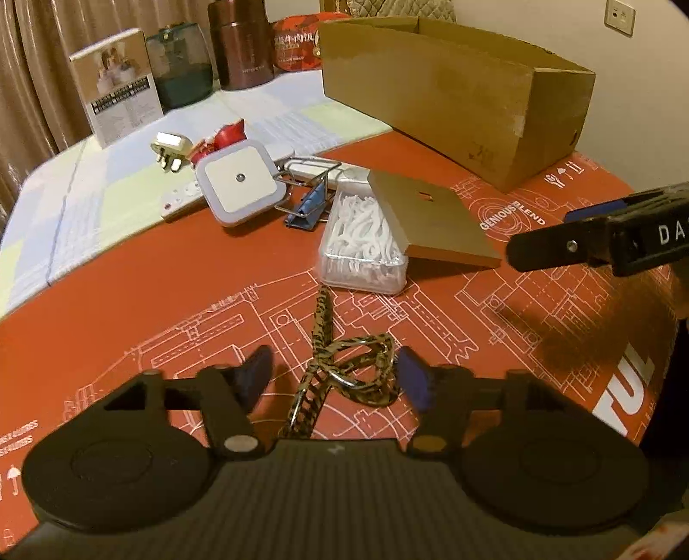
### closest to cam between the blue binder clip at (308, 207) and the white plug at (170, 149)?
the blue binder clip

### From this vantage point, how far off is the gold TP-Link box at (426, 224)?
20.6 cm

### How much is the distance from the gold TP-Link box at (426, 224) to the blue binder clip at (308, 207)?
9.4 cm

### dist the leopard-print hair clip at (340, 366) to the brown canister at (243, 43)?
57.3 cm

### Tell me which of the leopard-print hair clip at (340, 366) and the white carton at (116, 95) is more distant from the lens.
the white carton

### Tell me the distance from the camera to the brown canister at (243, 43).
45.6 cm

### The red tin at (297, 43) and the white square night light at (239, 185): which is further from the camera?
the red tin

